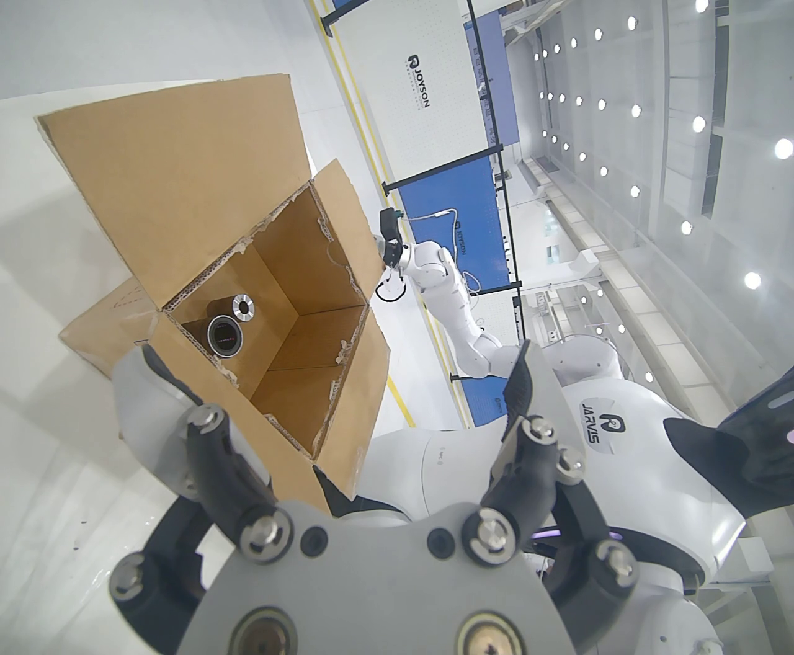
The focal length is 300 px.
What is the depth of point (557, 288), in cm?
593.8
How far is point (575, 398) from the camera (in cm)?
47.4
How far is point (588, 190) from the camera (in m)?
5.959
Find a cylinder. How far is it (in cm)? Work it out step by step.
Position in the image: (225, 335)
Edges: (205, 318), (237, 353)
Size in the image = √((237 − 205)² + (353 − 318)²) = 47 px
Physical size ≈ 5.3 cm
Distance from the camera = focal length × physical size / size in the image = 300 × 5.3 / 47 = 33.8 cm
